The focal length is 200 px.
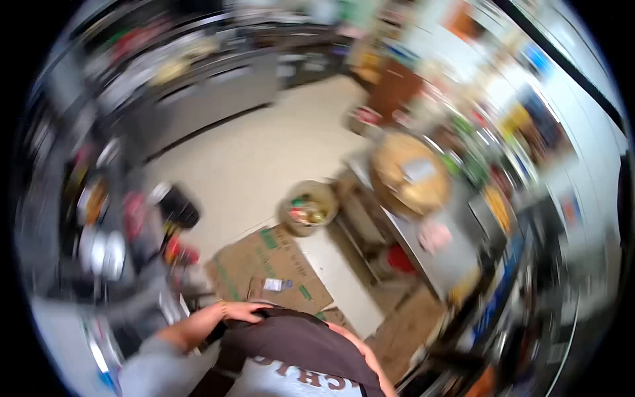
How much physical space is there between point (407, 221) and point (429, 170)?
240 mm

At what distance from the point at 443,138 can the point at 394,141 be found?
1.523 ft

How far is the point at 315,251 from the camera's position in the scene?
1391mm

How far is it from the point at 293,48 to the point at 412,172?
1.646 metres

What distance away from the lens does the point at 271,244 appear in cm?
138.7

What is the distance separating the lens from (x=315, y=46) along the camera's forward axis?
1594 millimetres

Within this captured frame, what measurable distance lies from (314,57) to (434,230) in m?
1.906

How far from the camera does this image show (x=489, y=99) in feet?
3.646

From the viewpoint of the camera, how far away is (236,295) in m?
1.183

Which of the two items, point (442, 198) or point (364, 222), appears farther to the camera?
point (364, 222)

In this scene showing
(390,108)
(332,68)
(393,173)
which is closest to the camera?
(393,173)

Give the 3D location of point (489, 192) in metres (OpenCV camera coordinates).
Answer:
(0.952, -0.047, 0.872)

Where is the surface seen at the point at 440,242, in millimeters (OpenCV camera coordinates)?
(502, 175, 752)

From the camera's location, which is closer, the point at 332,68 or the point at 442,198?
the point at 442,198

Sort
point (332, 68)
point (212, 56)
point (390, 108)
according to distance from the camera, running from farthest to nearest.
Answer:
point (332, 68)
point (390, 108)
point (212, 56)

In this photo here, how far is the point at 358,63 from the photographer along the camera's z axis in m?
1.774

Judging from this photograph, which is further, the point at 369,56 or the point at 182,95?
the point at 369,56

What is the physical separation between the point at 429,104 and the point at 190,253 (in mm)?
2015

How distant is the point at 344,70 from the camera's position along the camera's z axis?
1899mm

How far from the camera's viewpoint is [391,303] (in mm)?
1314

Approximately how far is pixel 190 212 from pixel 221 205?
12.63 inches

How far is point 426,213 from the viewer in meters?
0.744

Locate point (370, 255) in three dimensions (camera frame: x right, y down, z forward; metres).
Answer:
(0.299, 0.344, 1.235)
